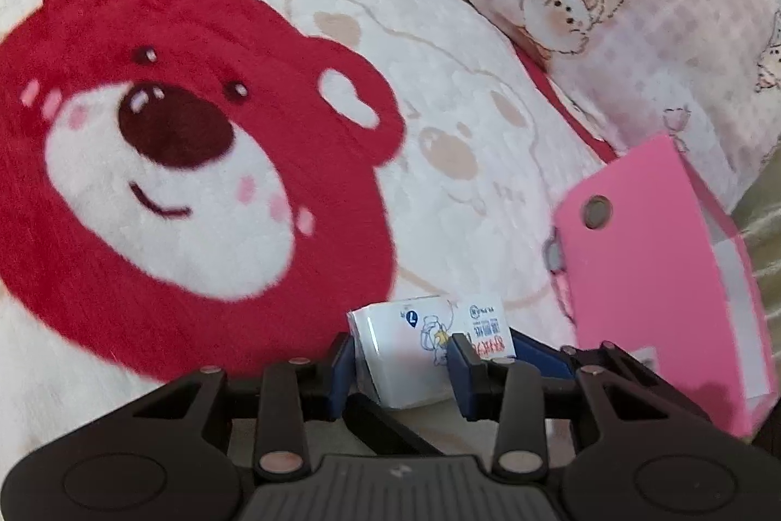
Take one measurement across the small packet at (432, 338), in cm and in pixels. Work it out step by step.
Physical span ≈ 4.1 cm
Edge pixels: (426, 297), (441, 400)
Apparent span = √((441 − 426)² + (400 − 297)²) = 104 px
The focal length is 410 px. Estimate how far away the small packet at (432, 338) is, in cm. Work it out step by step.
Depth = focal length × physical span / apparent span = 410 × 4.1 / 104 = 16.2 cm
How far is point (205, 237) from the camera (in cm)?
14.0
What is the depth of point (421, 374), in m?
0.148
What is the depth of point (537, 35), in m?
0.363
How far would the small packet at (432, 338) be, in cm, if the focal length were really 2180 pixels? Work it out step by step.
Depth = focal length × physical span / apparent span = 2180 × 4.1 / 104 = 85.9 cm
